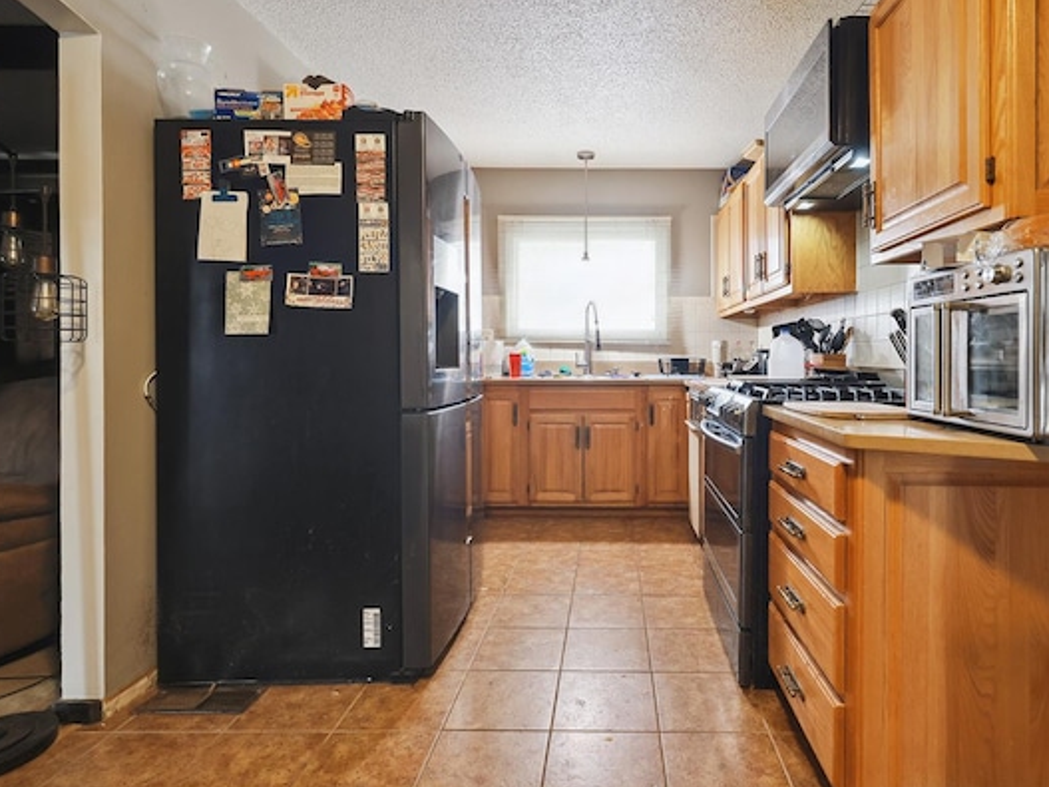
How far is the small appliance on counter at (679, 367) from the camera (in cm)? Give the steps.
Endpoints: (658, 366), (706, 366)
True size ≈ 33.2 cm
Apparent size = 706 - 658 = 48 px
Focal length ≈ 640 px
Distance from the camera = focal length × true size / apparent size = 640 × 33.2 / 48 = 442.7 cm
